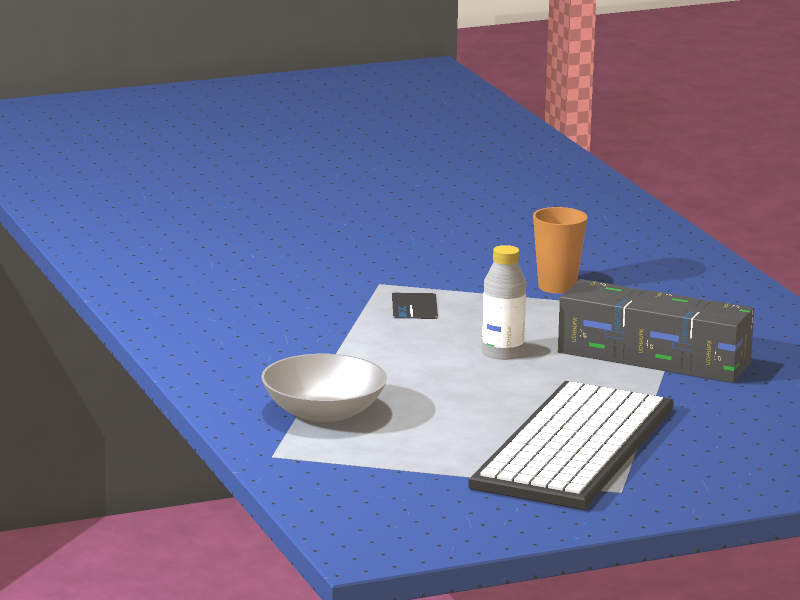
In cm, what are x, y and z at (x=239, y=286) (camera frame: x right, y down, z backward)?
(-19.8, -1.7, -393.5)

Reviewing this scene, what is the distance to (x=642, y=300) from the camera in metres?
3.715

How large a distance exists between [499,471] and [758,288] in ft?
2.298

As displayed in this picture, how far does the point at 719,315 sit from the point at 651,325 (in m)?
0.079

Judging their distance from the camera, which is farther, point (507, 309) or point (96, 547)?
point (96, 547)

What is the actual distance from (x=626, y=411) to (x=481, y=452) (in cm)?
18.4

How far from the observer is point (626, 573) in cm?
478.0

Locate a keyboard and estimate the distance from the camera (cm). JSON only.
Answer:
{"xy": [571, 445], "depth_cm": 344.8}

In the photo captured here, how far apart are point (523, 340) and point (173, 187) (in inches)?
29.06

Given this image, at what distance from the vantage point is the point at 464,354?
12.258 feet

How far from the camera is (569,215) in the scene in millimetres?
3949

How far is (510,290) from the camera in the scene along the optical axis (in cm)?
369.3

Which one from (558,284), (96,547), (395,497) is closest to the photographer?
(395,497)

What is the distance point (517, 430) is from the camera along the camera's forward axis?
3491 millimetres

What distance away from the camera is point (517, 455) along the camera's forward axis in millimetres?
3420

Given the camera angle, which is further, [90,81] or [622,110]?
[622,110]

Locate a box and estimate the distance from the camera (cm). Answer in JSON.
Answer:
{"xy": [656, 330], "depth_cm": 368.5}

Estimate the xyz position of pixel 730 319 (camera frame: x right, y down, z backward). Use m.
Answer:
(0.379, 0.022, -3.663)

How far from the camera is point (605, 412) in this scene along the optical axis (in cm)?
353.6
